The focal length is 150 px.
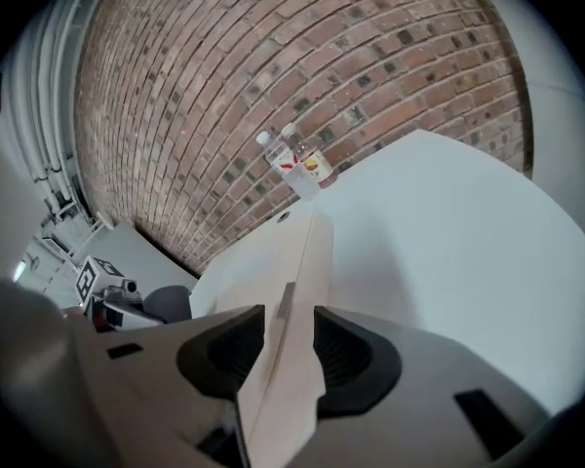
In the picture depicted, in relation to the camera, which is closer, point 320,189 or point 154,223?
point 320,189

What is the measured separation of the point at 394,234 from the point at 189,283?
137.8cm

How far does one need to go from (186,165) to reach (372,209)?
67.9 centimetres

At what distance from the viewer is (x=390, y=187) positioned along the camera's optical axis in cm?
23.1

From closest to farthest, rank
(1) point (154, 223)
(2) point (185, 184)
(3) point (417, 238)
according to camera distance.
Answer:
(3) point (417, 238) → (2) point (185, 184) → (1) point (154, 223)

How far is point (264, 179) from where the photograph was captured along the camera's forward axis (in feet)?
1.642

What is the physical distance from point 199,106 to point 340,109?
1.467 ft

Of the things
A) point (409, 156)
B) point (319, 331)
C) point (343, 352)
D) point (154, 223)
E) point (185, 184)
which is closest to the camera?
point (343, 352)

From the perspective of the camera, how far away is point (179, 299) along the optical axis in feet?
0.517

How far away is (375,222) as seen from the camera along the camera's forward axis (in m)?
0.210

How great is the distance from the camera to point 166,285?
0.888 m

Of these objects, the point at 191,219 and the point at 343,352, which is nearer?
the point at 343,352

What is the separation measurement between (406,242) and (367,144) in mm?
350

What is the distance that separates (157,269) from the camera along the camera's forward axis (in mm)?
875

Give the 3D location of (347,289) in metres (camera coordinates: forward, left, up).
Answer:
(0.174, -0.070, -0.070)

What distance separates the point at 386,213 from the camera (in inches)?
8.09

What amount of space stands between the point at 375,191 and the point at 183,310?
1.190 feet

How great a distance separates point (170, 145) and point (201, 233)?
493mm

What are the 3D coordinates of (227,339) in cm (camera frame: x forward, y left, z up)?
(6.1, 3.3, -5.4)

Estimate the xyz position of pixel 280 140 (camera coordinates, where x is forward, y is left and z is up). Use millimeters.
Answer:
(349, 31, 245)

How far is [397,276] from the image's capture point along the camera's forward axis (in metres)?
0.139

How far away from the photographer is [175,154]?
0.469m

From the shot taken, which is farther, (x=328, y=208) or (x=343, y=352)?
(x=328, y=208)
